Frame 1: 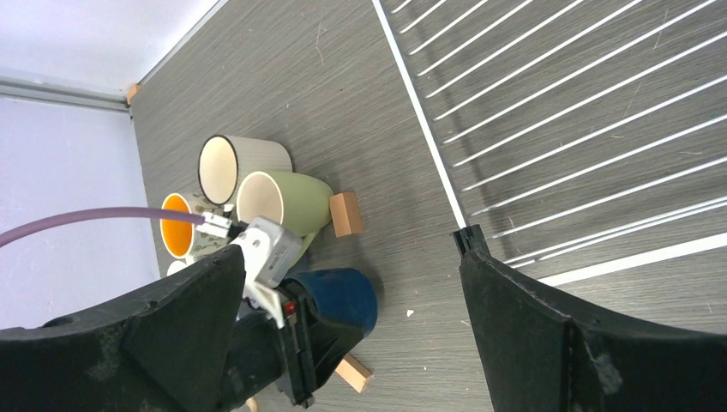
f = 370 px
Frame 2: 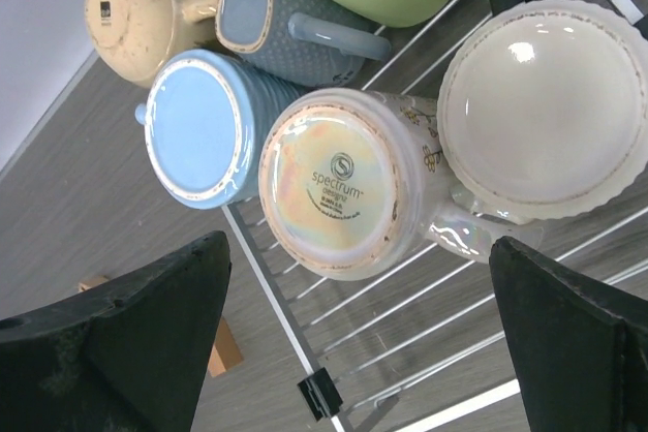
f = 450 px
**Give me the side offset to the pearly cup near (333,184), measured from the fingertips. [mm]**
12 left

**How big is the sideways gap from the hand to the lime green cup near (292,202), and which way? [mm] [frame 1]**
68 left

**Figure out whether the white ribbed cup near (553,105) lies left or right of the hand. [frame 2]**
right

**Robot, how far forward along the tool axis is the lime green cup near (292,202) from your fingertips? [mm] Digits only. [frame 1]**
183

